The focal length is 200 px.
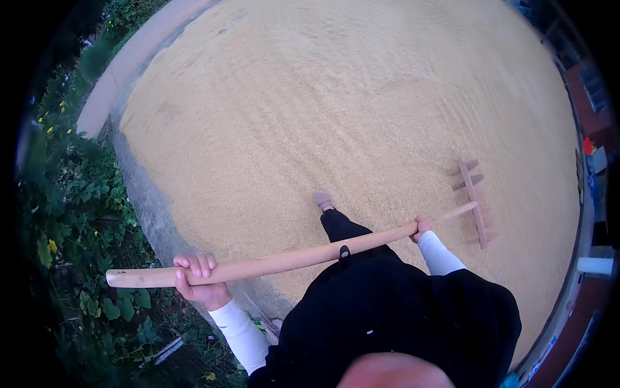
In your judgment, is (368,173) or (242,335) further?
(368,173)

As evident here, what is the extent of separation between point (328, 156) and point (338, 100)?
1.561ft

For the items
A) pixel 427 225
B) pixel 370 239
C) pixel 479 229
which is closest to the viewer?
pixel 370 239

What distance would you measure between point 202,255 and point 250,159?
3.859ft

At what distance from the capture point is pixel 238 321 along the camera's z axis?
0.925 feet

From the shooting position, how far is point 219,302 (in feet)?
0.90

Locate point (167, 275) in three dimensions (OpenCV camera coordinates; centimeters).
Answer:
(-23.8, 12.2, 22.5)

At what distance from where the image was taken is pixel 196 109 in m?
1.48

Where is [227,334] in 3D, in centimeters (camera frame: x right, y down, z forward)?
(-17.1, 25.4, 27.7)

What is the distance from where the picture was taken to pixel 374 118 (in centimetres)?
132.9

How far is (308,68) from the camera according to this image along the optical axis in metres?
1.44

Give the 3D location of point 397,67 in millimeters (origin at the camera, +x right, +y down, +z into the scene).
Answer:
(698, -1159, 1390)

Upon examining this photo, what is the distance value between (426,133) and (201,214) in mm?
1810

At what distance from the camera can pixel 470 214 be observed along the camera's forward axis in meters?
1.23

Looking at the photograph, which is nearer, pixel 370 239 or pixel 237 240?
pixel 370 239

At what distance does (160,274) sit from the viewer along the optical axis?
223 millimetres

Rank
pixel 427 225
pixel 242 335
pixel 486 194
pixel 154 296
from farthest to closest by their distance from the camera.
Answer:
pixel 154 296
pixel 486 194
pixel 427 225
pixel 242 335

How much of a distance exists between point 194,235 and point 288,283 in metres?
0.80

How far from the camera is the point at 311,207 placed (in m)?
1.27

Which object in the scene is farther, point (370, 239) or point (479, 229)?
point (479, 229)

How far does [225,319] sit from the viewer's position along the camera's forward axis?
275mm

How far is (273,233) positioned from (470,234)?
4.854 ft

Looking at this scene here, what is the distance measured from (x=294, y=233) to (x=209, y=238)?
2.128 feet
